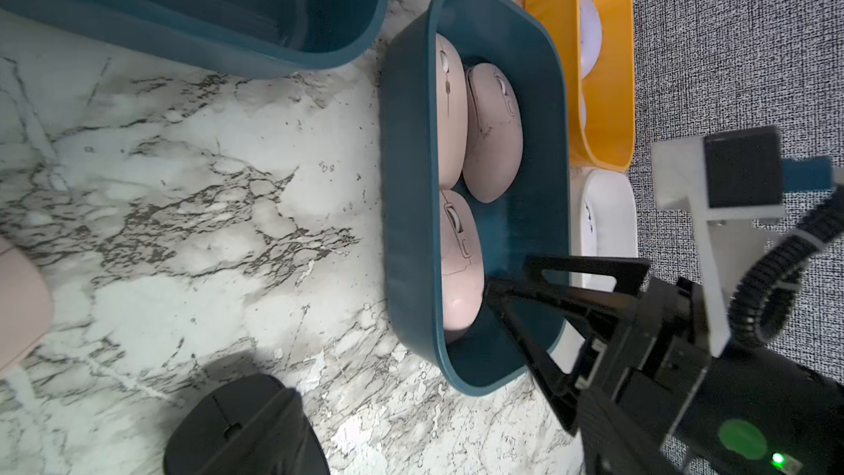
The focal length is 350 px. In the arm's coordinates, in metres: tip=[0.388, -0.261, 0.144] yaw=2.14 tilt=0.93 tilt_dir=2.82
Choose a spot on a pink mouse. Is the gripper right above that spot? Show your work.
Pink mouse: at (494, 143)
Where the gripper would land: (257, 319)
Error right in the picture ≈ 0.155 m
Error up in the picture ≈ 0.105 m
Picture right, in the arm's axes = (cos(yaw), sin(yaw)) = (cos(2.14), sin(2.14)) = (-0.539, 0.842)
Picture up, in the arm's axes = (-sin(yaw), cos(yaw)) = (-0.842, -0.539)
Move = error right · picture right + error up · picture up = 0.155 · (-0.539, 0.842) + 0.105 · (-0.842, -0.539) = (-0.172, 0.074) m
New position = tip + move = (0.388, -0.261) + (-0.172, 0.074) = (0.216, -0.187) m
Distance to move = √((-0.172)² + 0.074²) = 0.187 m
Lined up (within 0.02 m)? 0.187 ≥ 0.02, so no
